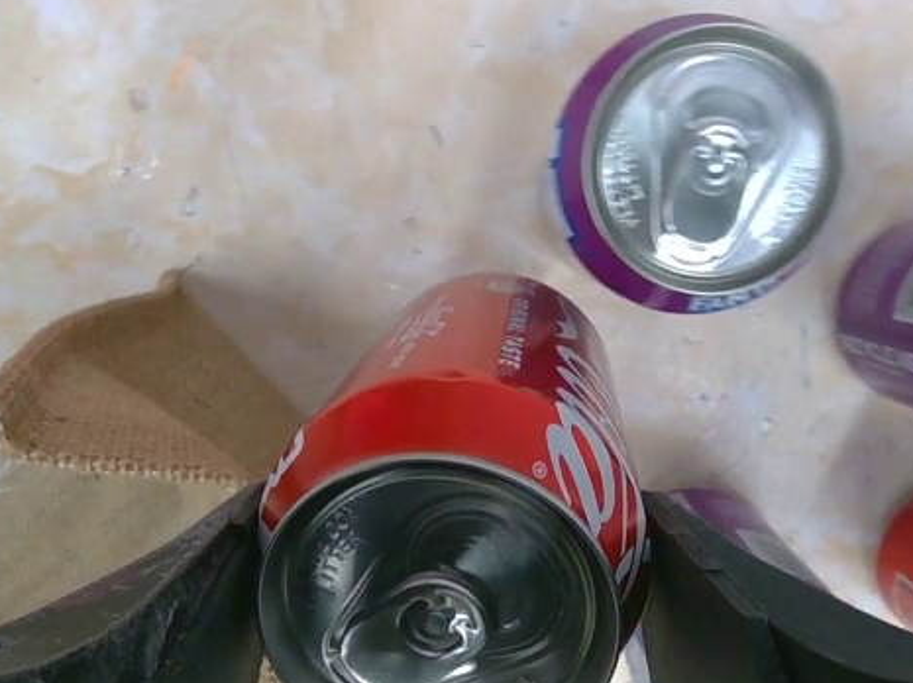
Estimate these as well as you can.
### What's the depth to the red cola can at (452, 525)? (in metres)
~0.107 m

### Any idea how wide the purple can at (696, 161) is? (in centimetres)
~5.9 cm

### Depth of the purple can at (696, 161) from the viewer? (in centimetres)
~15.7 cm

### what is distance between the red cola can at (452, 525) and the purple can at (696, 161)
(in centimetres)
~9.6 cm

